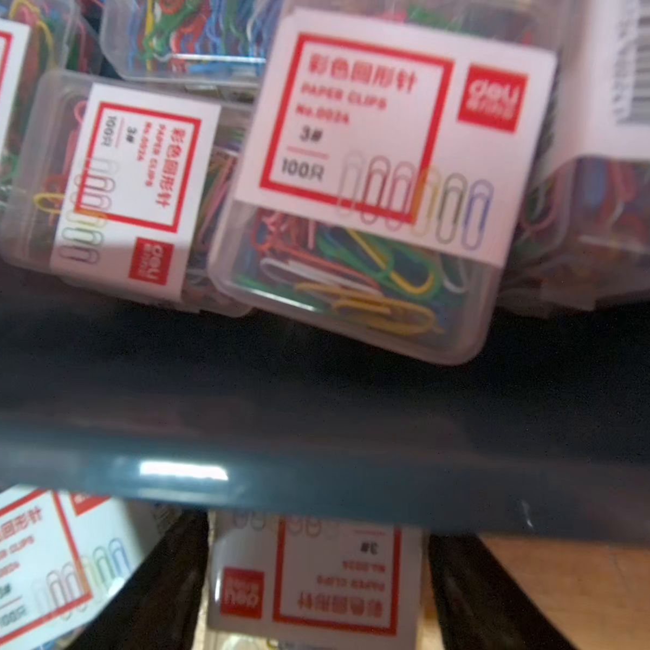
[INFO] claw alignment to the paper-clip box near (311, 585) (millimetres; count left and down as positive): [+3, +5]
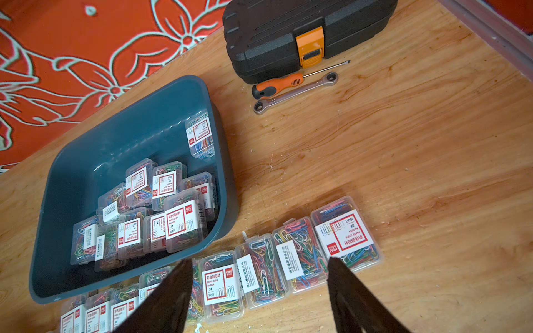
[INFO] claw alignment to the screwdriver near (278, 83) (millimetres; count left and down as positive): [-25, -60]
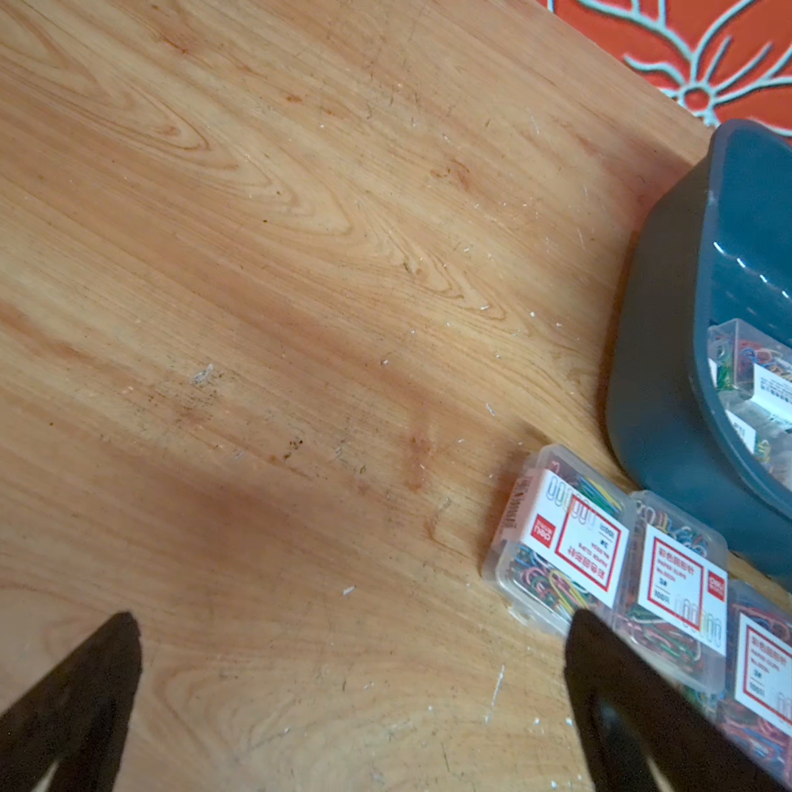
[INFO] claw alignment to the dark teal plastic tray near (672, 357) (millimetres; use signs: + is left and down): [-144, -8]
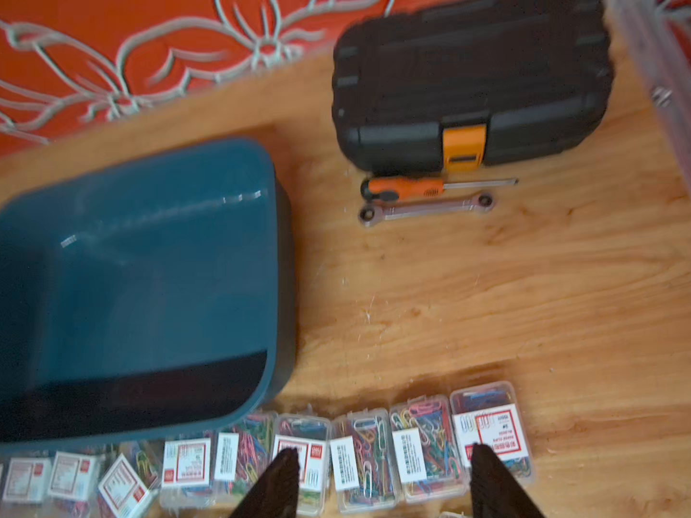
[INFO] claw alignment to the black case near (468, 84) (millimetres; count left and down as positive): [-69, -106]
